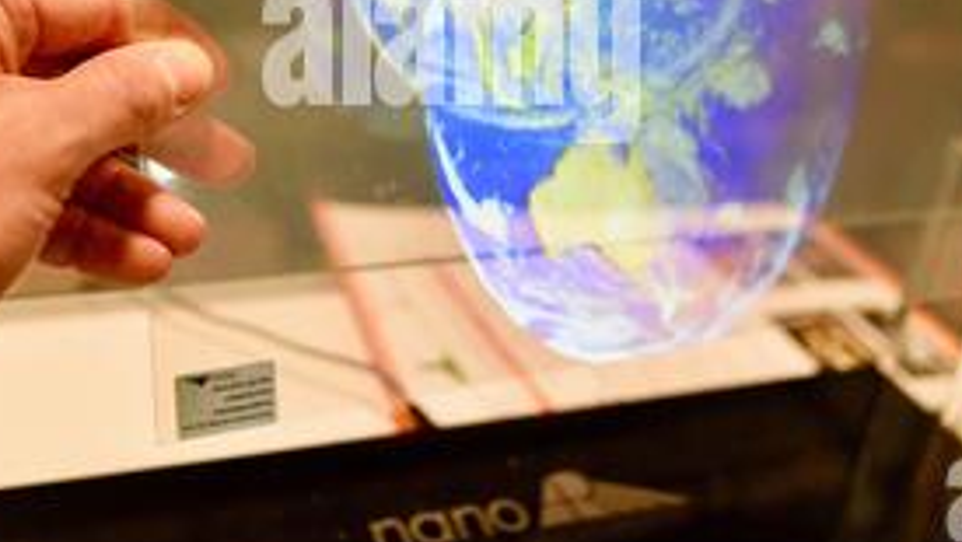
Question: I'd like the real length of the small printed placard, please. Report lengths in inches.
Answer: 1.7 inches

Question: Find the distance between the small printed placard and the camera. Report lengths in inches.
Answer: 31.6 inches

